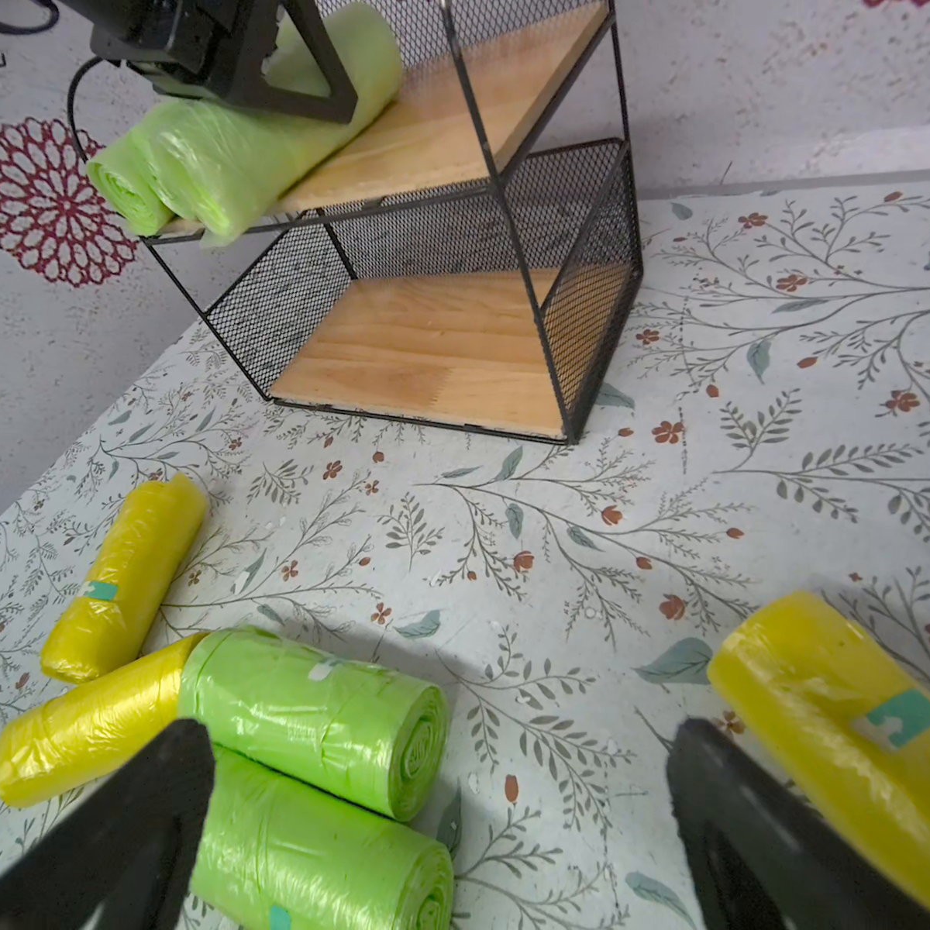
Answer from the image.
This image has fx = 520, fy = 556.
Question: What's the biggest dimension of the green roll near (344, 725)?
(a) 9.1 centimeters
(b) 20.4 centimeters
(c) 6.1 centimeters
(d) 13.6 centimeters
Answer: (d)

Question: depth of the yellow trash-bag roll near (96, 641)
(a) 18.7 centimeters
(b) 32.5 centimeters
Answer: (b)

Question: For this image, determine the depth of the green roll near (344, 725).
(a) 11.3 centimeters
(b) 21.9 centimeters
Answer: (b)

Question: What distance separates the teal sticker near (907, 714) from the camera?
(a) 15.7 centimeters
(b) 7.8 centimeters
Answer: (a)

